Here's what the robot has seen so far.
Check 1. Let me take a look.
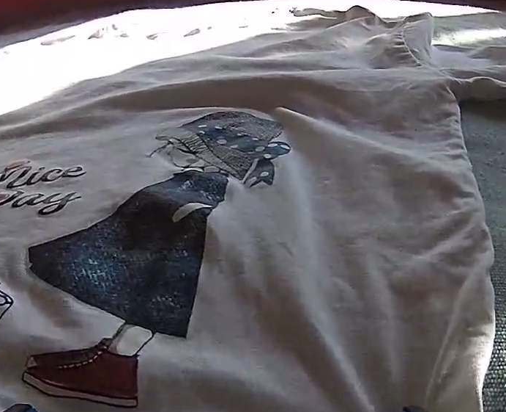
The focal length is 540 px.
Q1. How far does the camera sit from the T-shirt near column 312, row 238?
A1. 19.8 cm

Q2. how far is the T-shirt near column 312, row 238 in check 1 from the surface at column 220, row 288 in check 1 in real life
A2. 4.1 cm

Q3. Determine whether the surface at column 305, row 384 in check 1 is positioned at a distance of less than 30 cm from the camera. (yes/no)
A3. yes

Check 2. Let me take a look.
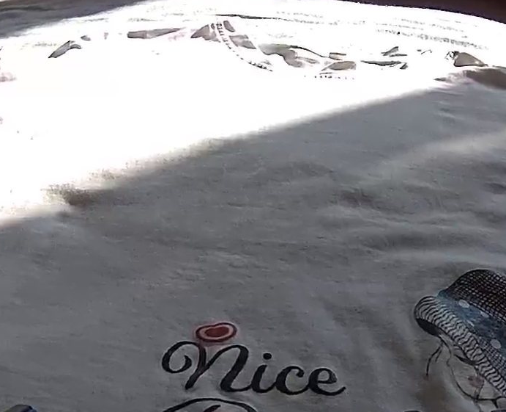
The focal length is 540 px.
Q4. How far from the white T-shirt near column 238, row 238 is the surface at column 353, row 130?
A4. 11.4 cm

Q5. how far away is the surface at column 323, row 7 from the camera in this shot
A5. 54.7 cm

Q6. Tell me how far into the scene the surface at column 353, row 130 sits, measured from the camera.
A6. 31.4 cm

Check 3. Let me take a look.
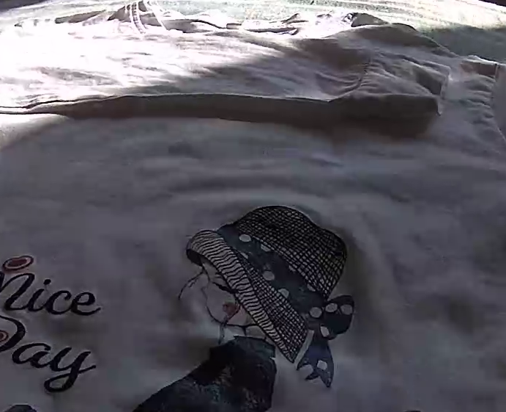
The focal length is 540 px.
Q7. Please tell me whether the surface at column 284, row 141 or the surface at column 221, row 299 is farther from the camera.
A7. the surface at column 284, row 141

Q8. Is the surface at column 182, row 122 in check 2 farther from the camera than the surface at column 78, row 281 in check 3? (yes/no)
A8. yes

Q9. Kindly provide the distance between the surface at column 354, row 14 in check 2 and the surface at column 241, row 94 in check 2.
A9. 23.9 cm

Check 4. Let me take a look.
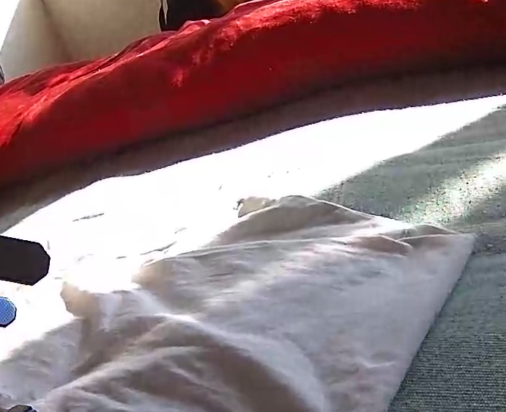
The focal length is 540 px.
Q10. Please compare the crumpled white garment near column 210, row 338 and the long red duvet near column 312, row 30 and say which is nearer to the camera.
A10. the crumpled white garment

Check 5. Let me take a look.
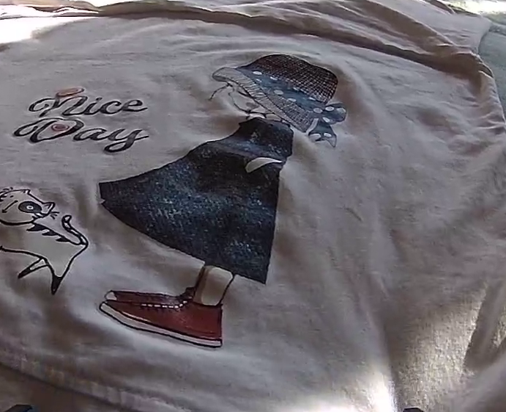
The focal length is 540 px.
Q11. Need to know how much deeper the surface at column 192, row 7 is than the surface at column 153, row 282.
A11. 18.4 cm

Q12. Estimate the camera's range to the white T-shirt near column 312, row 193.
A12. 21.1 cm

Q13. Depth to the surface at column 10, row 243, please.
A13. 18.3 cm

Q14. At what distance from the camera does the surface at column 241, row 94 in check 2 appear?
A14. 35.6 cm

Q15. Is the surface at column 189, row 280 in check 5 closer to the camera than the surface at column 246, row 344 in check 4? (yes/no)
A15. yes

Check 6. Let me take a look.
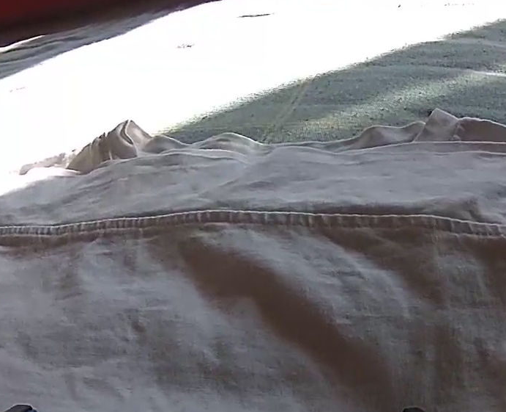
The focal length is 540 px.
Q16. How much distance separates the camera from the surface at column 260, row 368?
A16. 15.7 cm

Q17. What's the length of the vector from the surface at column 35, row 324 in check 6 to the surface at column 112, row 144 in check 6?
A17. 14.3 cm

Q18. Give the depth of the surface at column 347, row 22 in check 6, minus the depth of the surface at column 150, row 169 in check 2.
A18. 17.5 cm

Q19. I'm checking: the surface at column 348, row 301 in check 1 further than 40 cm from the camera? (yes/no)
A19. no

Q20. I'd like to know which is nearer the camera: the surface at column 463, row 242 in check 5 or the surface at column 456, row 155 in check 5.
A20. the surface at column 463, row 242 in check 5

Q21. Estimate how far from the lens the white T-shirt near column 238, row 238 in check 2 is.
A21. 24.0 cm

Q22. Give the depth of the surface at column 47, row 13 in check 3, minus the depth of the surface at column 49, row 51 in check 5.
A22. 20.3 cm

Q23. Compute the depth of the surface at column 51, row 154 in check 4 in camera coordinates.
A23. 72.8 cm

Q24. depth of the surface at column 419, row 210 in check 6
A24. 19.2 cm

